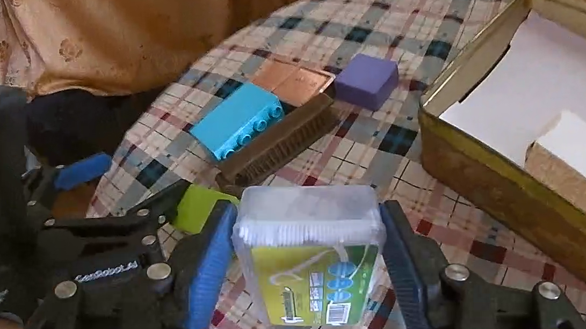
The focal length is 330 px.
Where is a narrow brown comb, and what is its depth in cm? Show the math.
Position in the image: (281, 141)
Edge pixels: (266, 129), (288, 161)
Span in the image = sqrt((288 - 266)**2 + (161 - 129)**2) = 39 px
Actual span ~ 2.8 cm
Depth = focal length * actual span / span in the image = 330 * 2.8 / 39 = 23.7 cm
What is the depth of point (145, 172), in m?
0.256
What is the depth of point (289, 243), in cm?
10.7
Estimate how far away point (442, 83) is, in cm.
19.1
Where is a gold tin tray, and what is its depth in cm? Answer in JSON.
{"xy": [499, 187], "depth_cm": 14.5}
